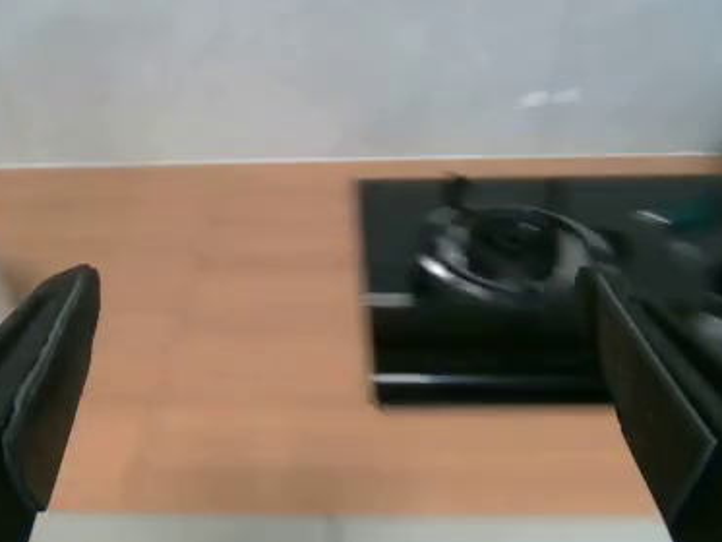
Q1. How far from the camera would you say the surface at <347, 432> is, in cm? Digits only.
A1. 51.2

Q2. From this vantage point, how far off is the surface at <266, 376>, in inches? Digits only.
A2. 22.0

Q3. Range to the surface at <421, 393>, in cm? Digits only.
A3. 54.9

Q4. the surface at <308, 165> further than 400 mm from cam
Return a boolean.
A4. true

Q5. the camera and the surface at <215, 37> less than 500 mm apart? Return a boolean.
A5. false

